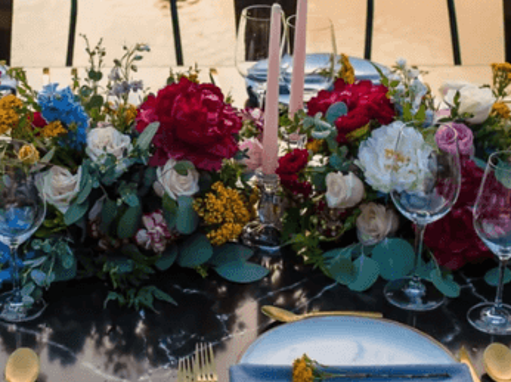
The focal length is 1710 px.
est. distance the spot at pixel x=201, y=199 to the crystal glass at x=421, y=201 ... 26 cm
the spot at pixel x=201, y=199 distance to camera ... 208 cm
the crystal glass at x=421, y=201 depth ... 202 cm
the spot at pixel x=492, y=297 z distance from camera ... 208 cm
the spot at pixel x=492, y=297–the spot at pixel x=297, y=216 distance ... 26 cm
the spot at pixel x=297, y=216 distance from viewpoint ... 217 cm
